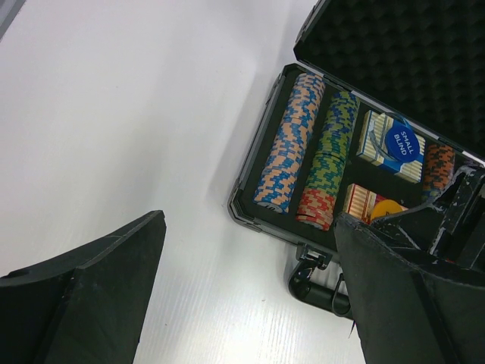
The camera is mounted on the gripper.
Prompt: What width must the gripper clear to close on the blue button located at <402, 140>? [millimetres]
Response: Approx. 50 millimetres

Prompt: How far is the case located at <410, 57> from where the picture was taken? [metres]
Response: Approx. 0.340 metres

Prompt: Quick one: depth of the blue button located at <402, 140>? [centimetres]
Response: Approx. 36.1 centimetres

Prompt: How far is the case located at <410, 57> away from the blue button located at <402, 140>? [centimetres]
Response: Approx. 9.6 centimetres

